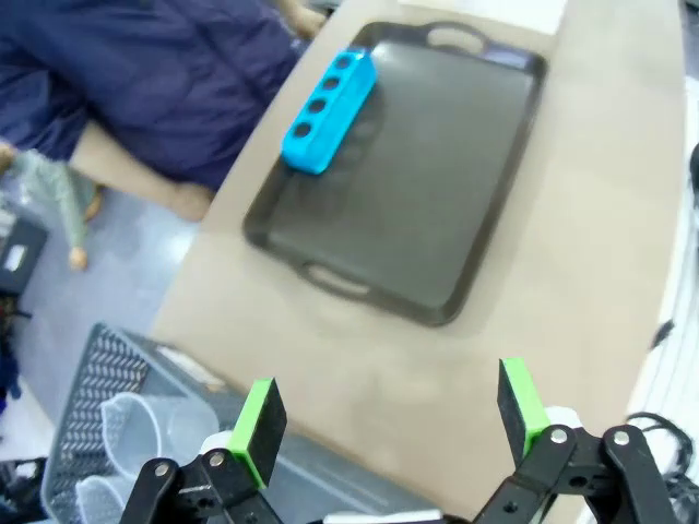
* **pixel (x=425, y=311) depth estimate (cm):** 41.5
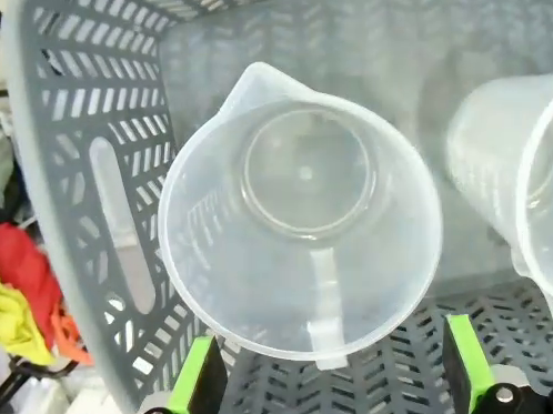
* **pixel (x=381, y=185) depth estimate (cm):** 23.0
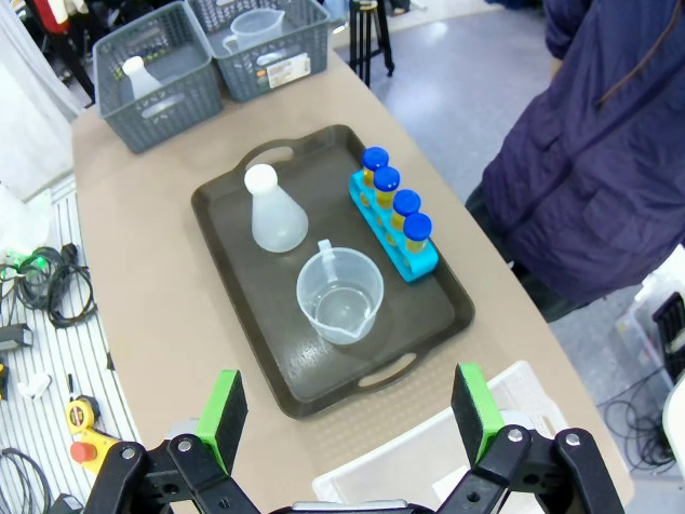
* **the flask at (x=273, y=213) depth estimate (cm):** 49.8
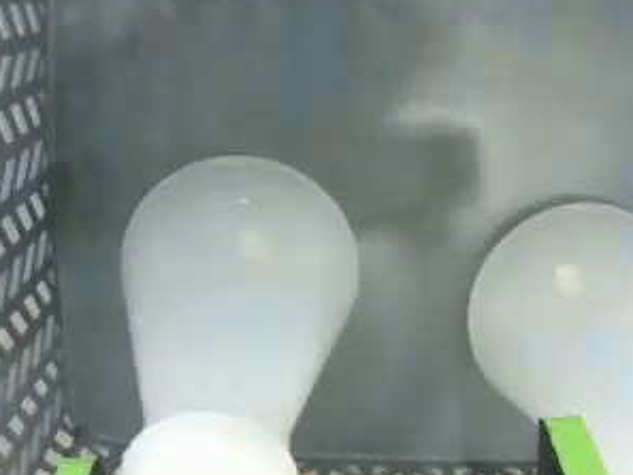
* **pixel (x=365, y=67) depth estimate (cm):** 25.9
